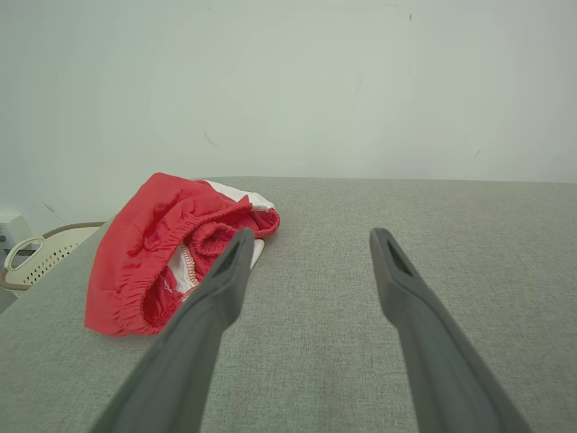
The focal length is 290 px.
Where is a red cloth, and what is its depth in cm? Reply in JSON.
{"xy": [176, 212], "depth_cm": 25.3}
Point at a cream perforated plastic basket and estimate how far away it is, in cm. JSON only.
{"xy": [58, 242], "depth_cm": 68.2}
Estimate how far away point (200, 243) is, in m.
0.238
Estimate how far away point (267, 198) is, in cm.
38.6
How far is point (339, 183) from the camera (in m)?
0.429
